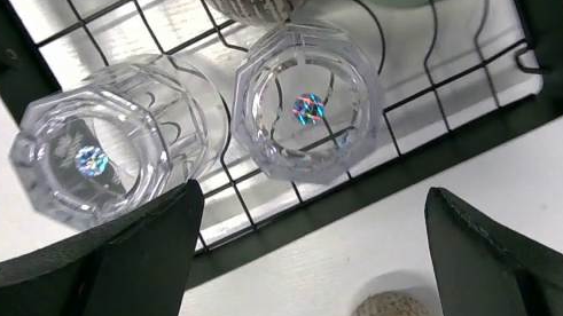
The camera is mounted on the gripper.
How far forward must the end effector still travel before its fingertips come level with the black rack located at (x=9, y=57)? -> 9.9 centimetres
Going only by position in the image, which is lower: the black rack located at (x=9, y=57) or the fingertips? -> The fingertips
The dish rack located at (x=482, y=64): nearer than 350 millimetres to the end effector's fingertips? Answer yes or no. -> Yes
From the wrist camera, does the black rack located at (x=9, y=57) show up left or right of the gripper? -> Left
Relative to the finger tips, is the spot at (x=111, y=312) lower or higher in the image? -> Lower
